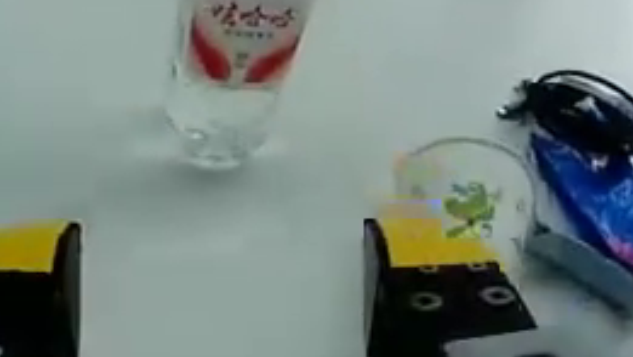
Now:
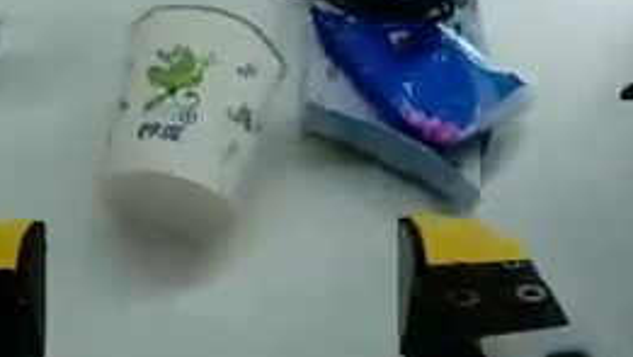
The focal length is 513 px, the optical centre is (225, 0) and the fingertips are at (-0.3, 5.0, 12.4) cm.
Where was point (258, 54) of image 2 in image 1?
[523, 187]
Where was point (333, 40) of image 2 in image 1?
[548, 165]
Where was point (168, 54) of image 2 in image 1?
[464, 189]
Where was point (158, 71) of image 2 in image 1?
[455, 204]
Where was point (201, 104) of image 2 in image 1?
[493, 235]
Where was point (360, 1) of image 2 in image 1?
[570, 130]
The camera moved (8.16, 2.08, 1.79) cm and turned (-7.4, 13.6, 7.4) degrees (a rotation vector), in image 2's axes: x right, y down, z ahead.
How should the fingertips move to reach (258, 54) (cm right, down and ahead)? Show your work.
Match in image 1: (523, 187)
Lens distortion: too large to triangulate
Estimated depth ≈ 21.4 cm
Right of the camera = (x - centre x) * depth / focal length = (258 - 225) * 21.4 / 513 = 1.4 cm
Down from the camera = (y - centre y) * depth / focal length = (54 - 0) * 21.4 / 513 = 2.3 cm
Offset = (right, down, depth) - fingertips = (1.4, 2.3, 21.4) - (-0.3, 5.0, 12.4) = (1.7, -2.7, 9.0) cm
Between the fingers? no
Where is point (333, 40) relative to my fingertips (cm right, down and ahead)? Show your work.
Match in image 1: (548, 165)
Lens distortion: too large to triangulate
Estimated depth ≈ 29.5 cm
Right of the camera = (x - centre x) * depth / focal length = (333 - 225) * 29.5 / 513 = 6.2 cm
Down from the camera = (y - centre y) * depth / focal length = (40 - 0) * 29.5 / 513 = 2.3 cm
Offset = (right, down, depth) - fingertips = (6.2, 2.3, 29.5) - (-0.3, 5.0, 12.4) = (6.5, -2.7, 17.1) cm
Between the fingers? no
